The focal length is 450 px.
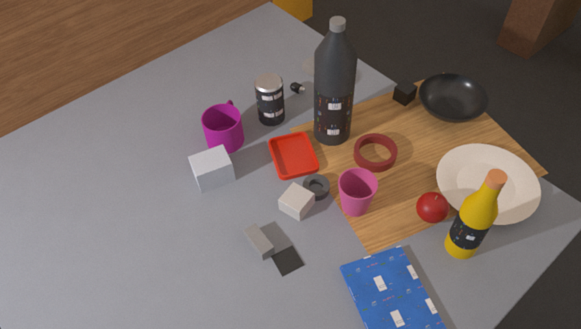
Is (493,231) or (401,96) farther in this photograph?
(401,96)

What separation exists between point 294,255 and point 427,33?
196.0 cm

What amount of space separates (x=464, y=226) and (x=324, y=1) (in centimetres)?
219.5

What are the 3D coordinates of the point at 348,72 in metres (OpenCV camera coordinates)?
(0.115, -0.182, 0.903)

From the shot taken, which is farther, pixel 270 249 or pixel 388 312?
pixel 270 249

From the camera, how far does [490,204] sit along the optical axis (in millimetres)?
751

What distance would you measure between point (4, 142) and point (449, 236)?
105.2 centimetres

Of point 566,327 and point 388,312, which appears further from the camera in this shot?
point 566,327

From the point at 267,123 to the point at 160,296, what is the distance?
0.466m

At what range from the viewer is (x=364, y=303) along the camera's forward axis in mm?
821

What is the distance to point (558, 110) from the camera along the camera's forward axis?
82.31 inches

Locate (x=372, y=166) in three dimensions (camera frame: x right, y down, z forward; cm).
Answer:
(18.1, 0.5, 100.2)

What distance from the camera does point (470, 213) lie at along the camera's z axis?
0.776 meters

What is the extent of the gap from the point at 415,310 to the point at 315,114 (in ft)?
1.509

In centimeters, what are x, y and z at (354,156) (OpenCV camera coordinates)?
(14.6, -1.8, 103.2)

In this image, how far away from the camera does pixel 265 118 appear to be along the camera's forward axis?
3.572ft

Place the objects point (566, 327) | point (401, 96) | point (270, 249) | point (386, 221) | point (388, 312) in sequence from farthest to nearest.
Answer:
1. point (566, 327)
2. point (401, 96)
3. point (386, 221)
4. point (270, 249)
5. point (388, 312)

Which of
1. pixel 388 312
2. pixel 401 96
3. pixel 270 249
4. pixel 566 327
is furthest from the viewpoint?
pixel 566 327

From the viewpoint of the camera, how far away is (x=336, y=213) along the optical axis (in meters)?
0.955

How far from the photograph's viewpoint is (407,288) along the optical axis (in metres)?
0.837

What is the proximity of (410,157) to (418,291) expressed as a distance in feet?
1.067

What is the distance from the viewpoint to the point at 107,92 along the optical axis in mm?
1214

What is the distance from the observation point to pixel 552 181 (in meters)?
1.848
